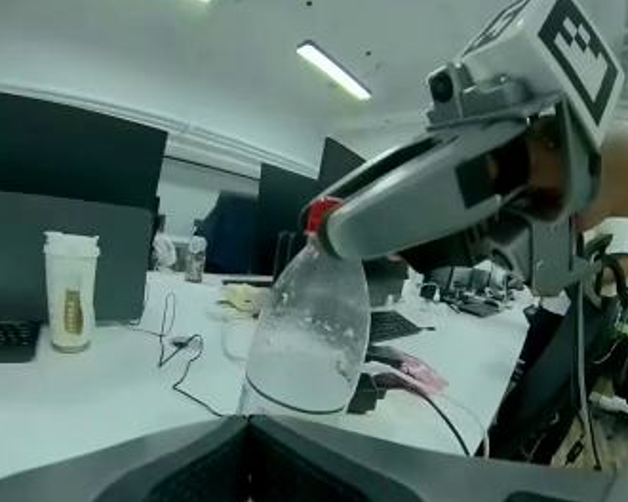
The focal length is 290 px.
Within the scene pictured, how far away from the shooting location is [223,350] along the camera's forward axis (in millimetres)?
517

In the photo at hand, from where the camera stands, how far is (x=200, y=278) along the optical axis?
1064 mm

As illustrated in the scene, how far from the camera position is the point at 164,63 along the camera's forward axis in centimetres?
258.5

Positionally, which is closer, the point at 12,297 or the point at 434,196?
the point at 434,196

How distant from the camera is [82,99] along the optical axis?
187.9 cm

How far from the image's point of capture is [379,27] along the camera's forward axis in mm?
2697

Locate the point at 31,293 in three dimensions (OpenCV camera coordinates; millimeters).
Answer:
(-493, 67, 349)

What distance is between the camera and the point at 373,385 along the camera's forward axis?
36.4cm

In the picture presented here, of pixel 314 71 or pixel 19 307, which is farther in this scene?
pixel 314 71

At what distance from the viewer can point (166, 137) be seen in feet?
2.07

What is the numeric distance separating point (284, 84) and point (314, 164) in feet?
4.12

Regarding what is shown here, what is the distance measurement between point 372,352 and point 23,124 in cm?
81.4

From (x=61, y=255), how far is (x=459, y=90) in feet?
1.57

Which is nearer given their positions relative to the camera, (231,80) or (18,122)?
(18,122)

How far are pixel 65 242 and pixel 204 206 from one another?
343.6 cm

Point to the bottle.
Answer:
[311, 337]

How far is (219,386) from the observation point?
38.5 cm

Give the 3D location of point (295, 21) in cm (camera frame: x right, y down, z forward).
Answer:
(-6.7, -240.2, 265.0)
